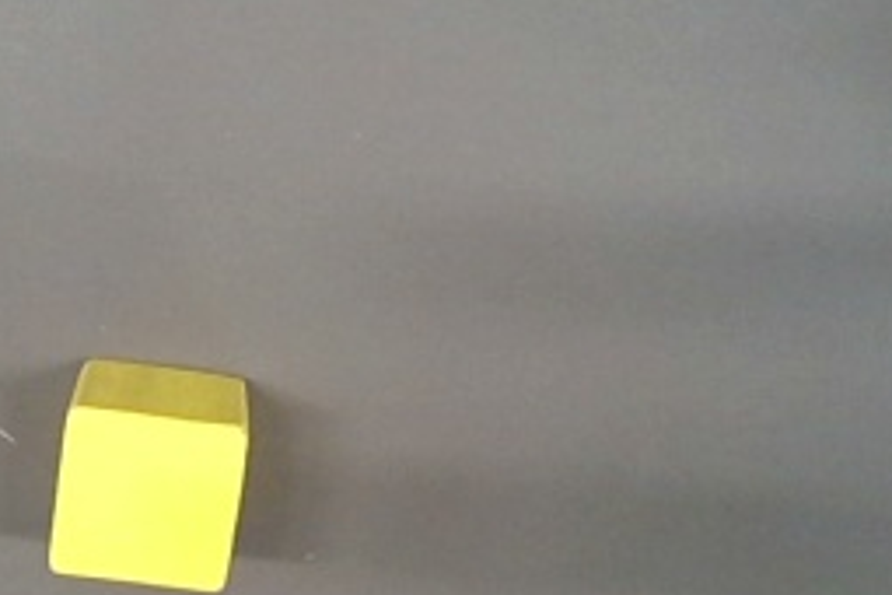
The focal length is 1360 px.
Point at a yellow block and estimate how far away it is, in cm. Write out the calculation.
Position in the image: (155, 435)
Edges: (138, 584), (164, 368)
Size in the image = √((164 − 138)² + (584 − 368)²) = 218 px
Real size ≈ 6.3 cm
Distance = focal length × real size ÷ size in the image = 1360 × 6.3 ÷ 218 = 39.3 cm
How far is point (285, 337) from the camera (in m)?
0.410
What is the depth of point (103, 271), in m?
0.405
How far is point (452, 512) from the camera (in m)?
0.423
